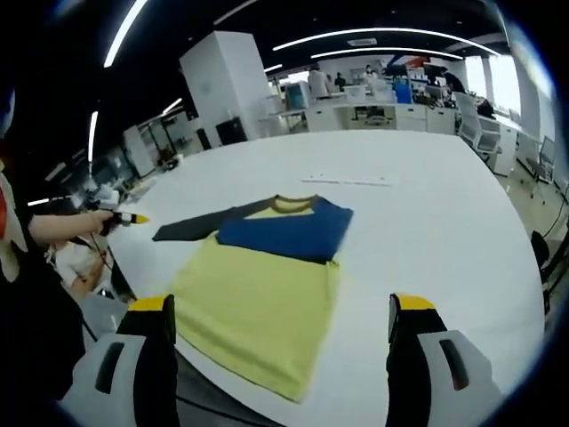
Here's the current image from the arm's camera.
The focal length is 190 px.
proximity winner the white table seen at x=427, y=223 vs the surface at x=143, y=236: the white table seen at x=427, y=223
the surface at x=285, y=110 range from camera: 2417 mm
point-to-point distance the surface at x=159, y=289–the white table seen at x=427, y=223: 644 mm
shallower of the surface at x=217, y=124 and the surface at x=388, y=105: the surface at x=388, y=105
